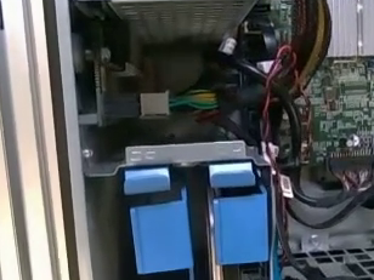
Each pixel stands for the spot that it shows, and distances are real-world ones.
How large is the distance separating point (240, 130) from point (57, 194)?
0.146 metres

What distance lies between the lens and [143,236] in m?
0.180

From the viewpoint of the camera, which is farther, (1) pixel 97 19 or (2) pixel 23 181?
(2) pixel 23 181

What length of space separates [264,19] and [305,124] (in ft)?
0.239

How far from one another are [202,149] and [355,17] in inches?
7.16

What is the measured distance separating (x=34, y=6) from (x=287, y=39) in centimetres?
16.6

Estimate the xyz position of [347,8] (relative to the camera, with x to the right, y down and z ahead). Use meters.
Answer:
(0.104, -0.084, 0.304)

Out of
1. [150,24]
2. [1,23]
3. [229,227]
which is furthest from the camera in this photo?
[1,23]

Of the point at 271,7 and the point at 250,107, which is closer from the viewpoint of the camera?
the point at 250,107

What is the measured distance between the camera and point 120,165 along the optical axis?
7.12 inches

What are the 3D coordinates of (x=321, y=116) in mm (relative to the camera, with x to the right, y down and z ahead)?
(90, -15, 315)

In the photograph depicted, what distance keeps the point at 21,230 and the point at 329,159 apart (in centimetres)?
21.5

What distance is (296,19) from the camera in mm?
252

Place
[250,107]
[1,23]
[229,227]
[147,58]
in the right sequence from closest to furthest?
[229,227] < [250,107] < [147,58] < [1,23]

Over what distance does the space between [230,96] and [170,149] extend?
9.0 cm

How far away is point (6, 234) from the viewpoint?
1.104 feet

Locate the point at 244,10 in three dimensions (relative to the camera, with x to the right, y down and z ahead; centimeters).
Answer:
(2.3, -5.1, 19.0)

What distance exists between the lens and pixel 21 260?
33.8cm

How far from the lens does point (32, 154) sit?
1.094ft

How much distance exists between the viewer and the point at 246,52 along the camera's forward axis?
11.55 inches

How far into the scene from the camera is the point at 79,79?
176 millimetres

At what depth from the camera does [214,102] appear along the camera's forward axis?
254 mm

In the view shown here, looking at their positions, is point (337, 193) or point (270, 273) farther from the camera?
point (337, 193)
